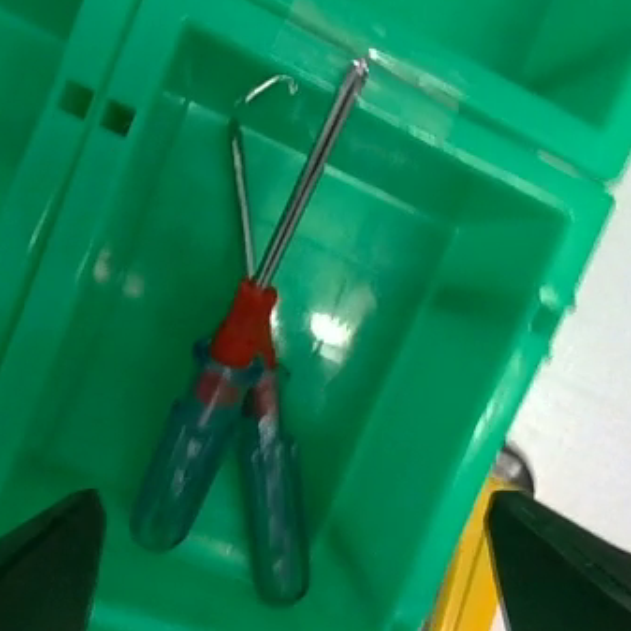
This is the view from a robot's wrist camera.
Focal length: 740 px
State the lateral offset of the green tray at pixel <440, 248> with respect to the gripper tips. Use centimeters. Right: 4.9 cm
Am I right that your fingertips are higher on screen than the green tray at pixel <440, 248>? No
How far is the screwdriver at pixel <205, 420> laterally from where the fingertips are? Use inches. Left: 1.0 in
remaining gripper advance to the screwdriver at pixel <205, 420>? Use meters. 0.050 m
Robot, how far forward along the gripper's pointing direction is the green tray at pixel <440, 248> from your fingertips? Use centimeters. 11.9 cm
